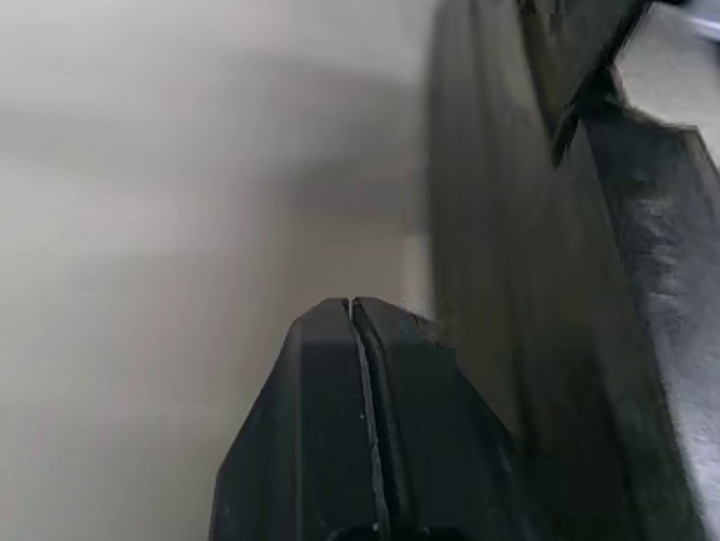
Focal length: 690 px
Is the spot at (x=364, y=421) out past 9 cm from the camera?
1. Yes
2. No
2

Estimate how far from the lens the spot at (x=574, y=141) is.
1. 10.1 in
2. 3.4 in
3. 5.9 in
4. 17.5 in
2

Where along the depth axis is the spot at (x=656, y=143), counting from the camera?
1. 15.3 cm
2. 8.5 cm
2

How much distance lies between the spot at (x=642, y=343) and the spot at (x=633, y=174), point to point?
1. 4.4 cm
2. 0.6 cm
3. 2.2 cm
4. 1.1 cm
3

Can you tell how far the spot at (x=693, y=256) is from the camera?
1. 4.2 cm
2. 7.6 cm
2

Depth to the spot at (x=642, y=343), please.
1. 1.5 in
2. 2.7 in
2

